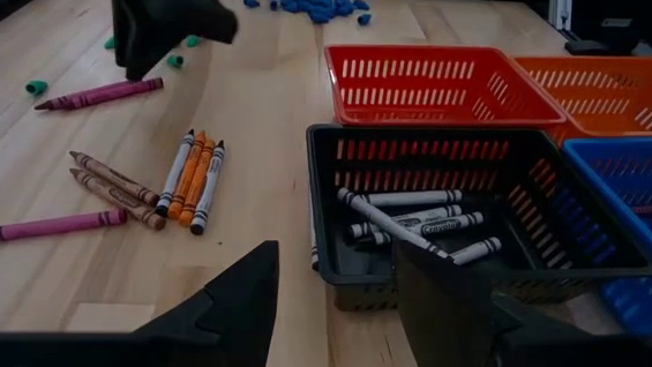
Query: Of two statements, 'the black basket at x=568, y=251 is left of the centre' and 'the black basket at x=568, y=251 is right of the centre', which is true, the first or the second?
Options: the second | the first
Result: the second
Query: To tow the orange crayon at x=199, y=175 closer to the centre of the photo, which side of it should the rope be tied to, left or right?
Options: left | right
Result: right
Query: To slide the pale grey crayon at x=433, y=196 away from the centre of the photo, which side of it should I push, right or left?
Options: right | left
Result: left
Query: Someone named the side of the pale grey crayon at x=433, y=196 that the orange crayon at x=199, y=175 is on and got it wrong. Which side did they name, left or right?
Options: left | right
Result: right
